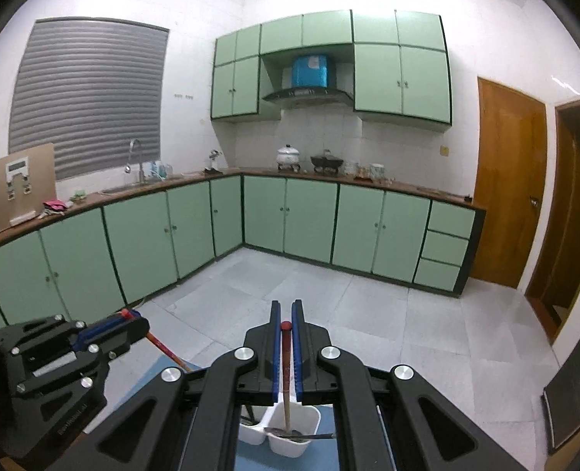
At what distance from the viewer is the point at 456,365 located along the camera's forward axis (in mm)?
953

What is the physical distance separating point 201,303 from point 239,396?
161.2cm

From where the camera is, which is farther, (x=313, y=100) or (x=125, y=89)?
(x=313, y=100)

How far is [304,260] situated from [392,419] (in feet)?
7.05

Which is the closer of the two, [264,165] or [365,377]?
[365,377]

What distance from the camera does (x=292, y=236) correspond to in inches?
84.62

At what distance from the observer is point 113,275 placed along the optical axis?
117.3cm

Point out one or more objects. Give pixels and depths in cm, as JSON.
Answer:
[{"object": "dark metal utensil", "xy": [299, 436], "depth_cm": 24.8}]

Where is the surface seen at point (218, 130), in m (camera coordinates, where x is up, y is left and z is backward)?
(1.217, 0.814, -2.453)

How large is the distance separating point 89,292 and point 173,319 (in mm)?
583

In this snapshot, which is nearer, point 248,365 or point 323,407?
point 248,365

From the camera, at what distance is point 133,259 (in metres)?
1.30

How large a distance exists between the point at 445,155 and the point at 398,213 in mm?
868

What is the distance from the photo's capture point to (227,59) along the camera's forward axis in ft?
6.43

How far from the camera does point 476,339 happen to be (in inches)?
43.96

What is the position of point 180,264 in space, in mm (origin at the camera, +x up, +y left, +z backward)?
(-219, 846, -1682)

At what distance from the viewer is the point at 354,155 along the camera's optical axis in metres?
2.18

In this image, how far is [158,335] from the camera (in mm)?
1154
